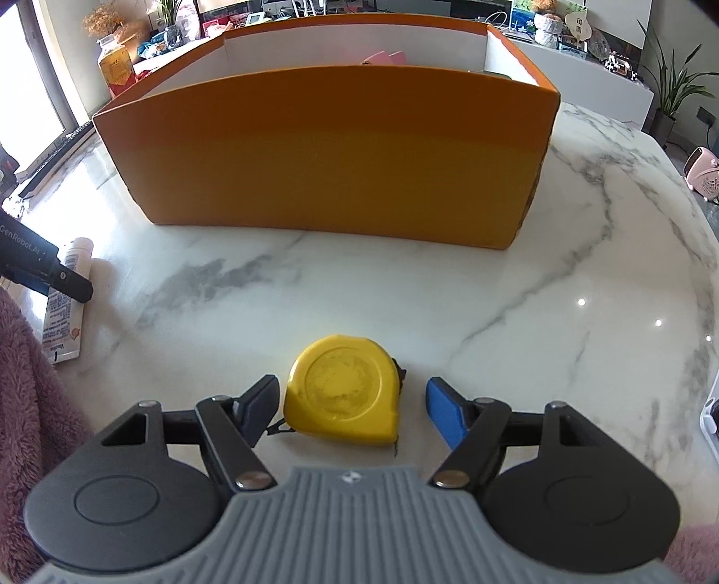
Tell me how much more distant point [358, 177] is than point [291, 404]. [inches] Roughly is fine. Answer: Something like 3 in.
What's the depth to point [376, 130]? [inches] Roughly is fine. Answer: About 6 in.
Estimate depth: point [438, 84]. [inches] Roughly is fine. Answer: 5 in, roughly.
